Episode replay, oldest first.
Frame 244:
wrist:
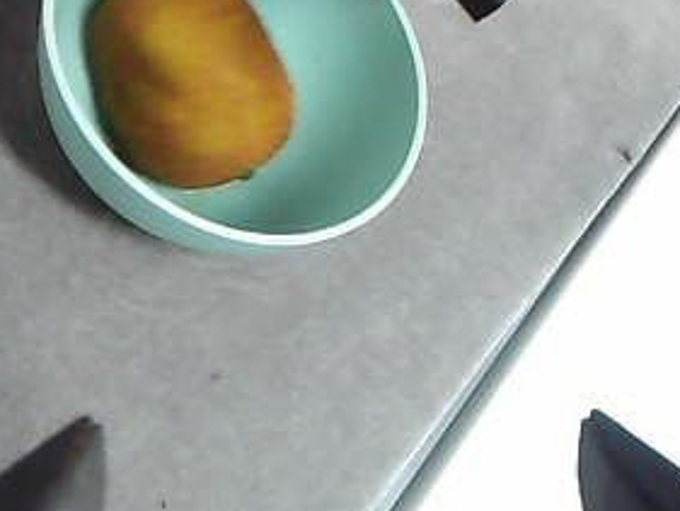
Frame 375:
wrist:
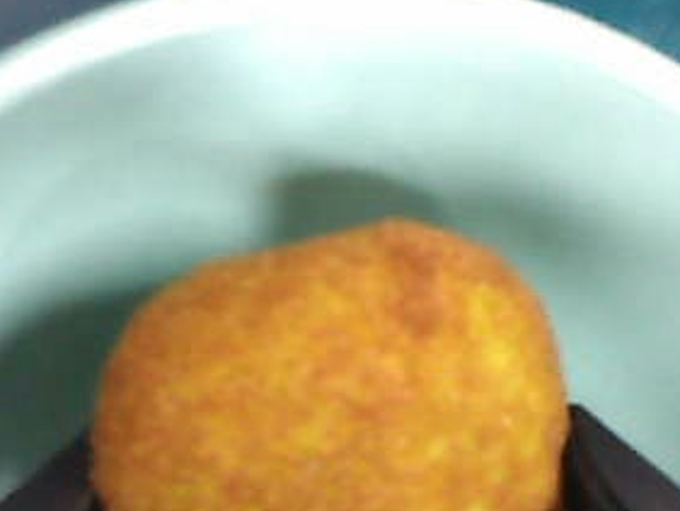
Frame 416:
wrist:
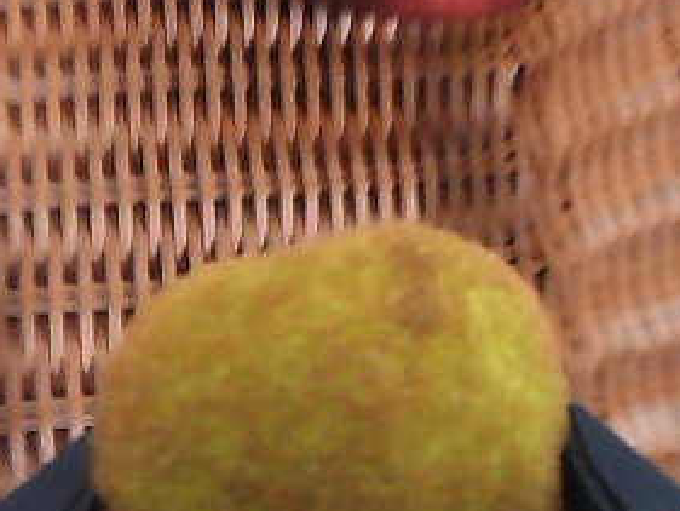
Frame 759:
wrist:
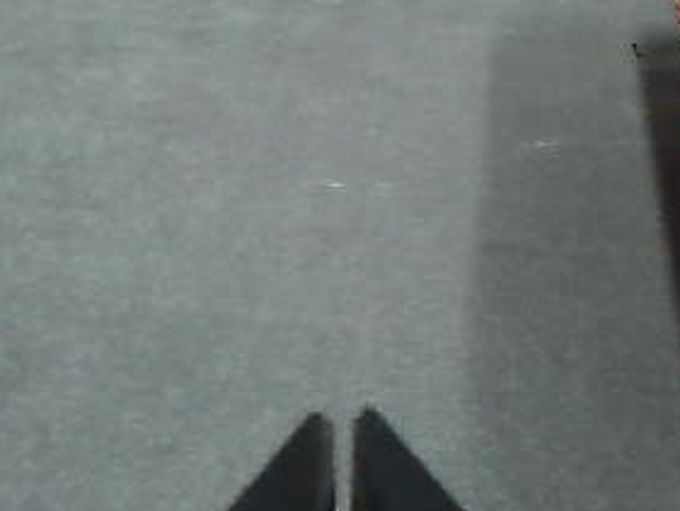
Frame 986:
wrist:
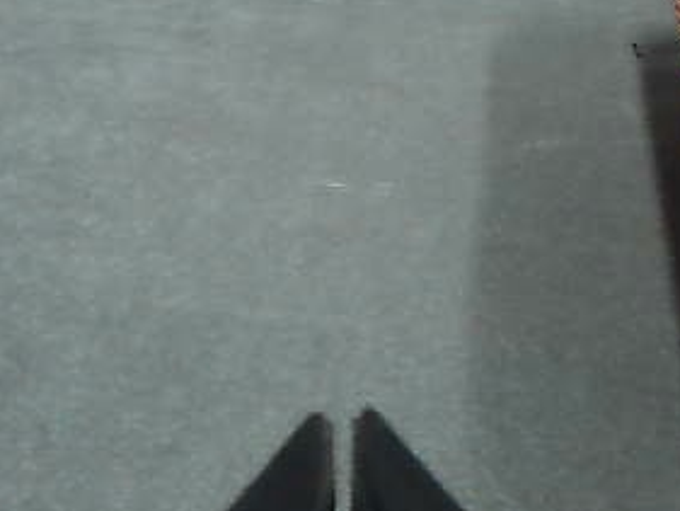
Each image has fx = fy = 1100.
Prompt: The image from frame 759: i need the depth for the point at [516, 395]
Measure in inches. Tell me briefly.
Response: That's 11.6 inches.

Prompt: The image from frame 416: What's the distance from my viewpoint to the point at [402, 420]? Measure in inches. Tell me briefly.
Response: I'd estimate 3.7 inches.

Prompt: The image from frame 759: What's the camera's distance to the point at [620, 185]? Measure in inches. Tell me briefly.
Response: The camera is 14.8 inches from the point at [620, 185].

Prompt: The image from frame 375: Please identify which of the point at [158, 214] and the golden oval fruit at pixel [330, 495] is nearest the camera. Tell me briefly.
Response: Closer: the golden oval fruit at pixel [330, 495]

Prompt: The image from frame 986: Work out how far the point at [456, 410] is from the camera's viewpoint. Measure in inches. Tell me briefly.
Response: Its depth is about 11.4 inches.

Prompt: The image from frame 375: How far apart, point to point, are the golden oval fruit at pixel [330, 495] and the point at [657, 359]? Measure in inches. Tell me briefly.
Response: Around 2.3 inches.

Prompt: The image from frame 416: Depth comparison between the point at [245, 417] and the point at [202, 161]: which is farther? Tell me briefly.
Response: It would be the point at [202, 161].

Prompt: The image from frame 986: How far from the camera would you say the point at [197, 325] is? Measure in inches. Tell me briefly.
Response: 12.4 inches.

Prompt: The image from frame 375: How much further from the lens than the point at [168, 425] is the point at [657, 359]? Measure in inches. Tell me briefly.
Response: Depth difference is 1.5 inches.

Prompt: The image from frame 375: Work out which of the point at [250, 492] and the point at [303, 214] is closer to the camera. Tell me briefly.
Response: The point at [250, 492].

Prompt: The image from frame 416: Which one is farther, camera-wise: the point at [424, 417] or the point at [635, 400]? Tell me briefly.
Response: I'd go with the point at [635, 400].

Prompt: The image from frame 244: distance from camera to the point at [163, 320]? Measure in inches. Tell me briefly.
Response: It's about 13.3 inches away.

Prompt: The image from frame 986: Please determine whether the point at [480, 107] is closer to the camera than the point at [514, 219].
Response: no

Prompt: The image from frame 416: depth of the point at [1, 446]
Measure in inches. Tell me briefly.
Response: It's 8.1 inches away.

